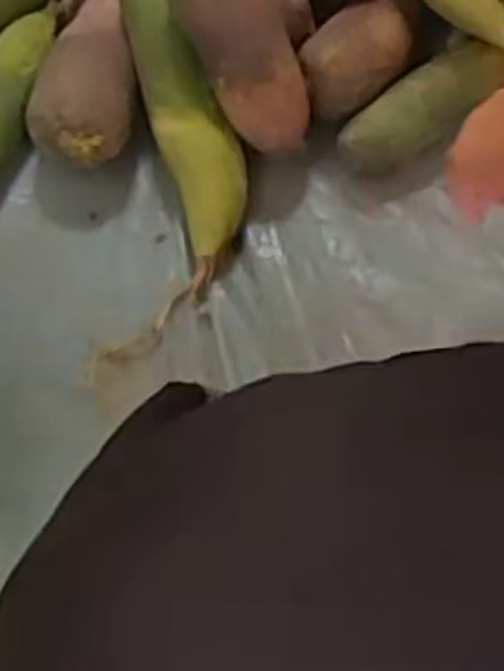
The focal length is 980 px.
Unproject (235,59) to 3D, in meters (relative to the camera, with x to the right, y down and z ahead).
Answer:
(-0.012, -0.194, 0.672)

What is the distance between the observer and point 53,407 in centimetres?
67.7

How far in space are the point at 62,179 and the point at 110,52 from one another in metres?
0.103

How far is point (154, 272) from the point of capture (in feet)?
2.347

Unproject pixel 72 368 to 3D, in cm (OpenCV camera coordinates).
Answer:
(-12.3, 2.2, 68.7)

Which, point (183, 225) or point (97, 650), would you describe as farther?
point (183, 225)

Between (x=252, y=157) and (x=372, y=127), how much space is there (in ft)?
0.316

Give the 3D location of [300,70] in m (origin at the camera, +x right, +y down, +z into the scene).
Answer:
(0.036, -0.193, 0.698)

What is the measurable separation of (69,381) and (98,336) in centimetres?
3.7

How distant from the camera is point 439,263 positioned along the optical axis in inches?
27.94

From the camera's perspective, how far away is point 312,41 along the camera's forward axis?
721mm

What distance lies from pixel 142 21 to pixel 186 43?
0.042 metres

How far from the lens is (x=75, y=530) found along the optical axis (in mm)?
268

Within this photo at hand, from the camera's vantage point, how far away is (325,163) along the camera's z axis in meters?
0.734

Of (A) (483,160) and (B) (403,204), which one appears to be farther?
(B) (403,204)

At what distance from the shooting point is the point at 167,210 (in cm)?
74.0

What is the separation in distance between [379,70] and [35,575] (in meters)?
0.543

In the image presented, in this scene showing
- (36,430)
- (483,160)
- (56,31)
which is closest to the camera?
(483,160)

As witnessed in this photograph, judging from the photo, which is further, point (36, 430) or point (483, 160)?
point (36, 430)

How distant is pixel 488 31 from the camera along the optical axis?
68.9cm

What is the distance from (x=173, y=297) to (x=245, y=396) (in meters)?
0.419

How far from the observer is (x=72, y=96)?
0.694 metres

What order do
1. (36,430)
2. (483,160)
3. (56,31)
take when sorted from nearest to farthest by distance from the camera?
(483,160) → (36,430) → (56,31)
